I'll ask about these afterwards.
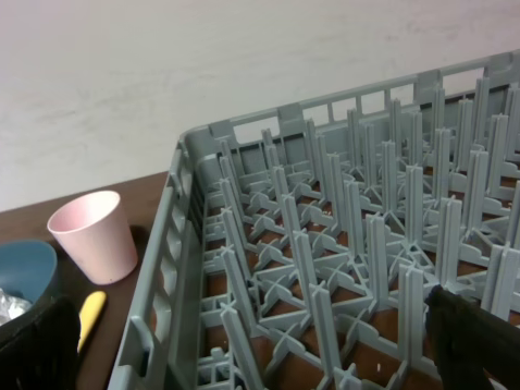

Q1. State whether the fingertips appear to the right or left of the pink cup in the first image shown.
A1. Right

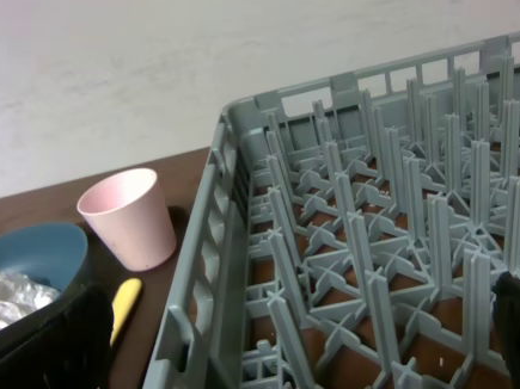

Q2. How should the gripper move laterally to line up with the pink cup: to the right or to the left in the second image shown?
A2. Left

